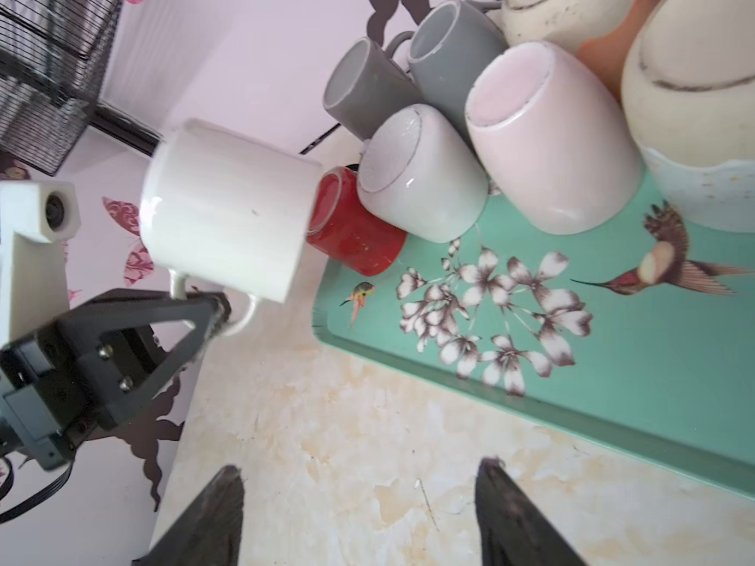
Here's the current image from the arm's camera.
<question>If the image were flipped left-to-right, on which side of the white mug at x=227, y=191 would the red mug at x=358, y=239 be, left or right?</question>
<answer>left</answer>
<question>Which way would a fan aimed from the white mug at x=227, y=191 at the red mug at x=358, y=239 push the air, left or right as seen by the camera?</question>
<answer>right</answer>
